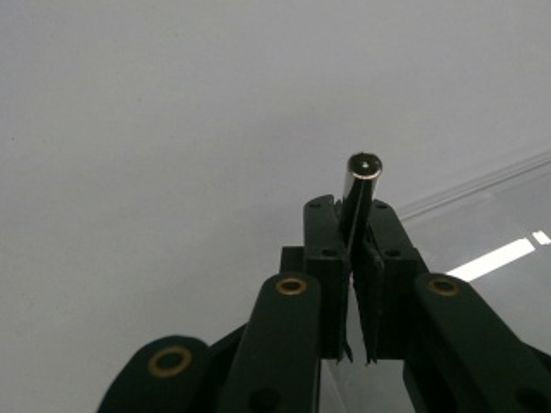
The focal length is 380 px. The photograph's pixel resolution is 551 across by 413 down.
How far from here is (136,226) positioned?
144mm

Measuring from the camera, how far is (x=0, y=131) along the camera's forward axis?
0.175 metres

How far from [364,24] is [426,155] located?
0.293ft

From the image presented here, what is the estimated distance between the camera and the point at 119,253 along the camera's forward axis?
5.47 inches

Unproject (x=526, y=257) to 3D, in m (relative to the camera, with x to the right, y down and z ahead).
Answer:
(0.076, 0.015, 0.106)

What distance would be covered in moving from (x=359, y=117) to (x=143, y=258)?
10.4cm

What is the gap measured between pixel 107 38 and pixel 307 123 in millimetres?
122

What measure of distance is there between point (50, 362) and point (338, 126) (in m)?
0.134

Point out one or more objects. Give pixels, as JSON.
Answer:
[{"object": "short dark peg", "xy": [360, 184]}]

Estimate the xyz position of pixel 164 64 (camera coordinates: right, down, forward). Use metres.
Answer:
(-0.055, -0.071, 0.190)

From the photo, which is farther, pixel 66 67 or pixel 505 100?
pixel 66 67

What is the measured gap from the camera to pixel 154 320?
0.125 meters

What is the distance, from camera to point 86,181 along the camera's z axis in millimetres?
157

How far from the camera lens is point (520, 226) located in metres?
0.116

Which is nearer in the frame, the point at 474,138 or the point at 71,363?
the point at 71,363

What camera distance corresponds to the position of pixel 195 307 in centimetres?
12.6

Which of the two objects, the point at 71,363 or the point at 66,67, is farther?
the point at 66,67

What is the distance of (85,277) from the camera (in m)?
0.135
